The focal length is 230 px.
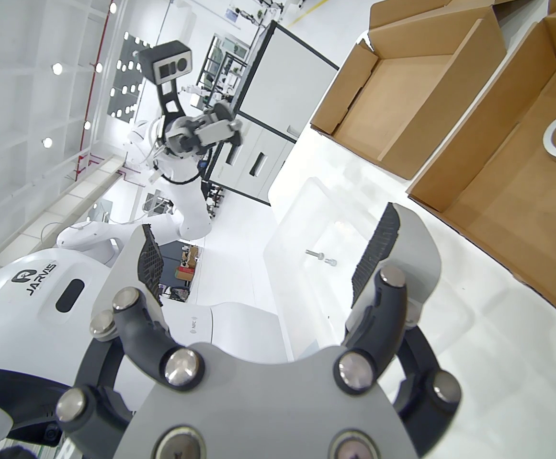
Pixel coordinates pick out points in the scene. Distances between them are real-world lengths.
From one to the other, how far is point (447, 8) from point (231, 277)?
125.80 inches

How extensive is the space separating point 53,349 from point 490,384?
20.46 inches

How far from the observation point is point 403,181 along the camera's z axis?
35.8 centimetres

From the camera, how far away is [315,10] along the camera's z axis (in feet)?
10.672

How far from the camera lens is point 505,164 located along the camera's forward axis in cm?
24.1

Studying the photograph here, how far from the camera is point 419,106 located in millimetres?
286

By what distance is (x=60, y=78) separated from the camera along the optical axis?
3.772 m

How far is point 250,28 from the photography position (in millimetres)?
4772

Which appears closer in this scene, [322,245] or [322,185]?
[322,185]

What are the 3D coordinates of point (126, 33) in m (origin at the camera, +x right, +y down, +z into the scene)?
(-3.439, -4.389, 4.534)

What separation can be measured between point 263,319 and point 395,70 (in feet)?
2.030

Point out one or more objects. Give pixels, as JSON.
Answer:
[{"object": "clear tray", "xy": [310, 213]}]

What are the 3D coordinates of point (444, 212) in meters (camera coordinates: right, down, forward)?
(0.208, -0.020, 0.286)

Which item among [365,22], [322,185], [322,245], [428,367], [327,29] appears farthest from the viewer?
[327,29]

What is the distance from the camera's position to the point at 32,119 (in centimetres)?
361.3

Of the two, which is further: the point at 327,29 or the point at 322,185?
the point at 327,29

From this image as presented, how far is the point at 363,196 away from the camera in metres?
0.429

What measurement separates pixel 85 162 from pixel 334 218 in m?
6.906
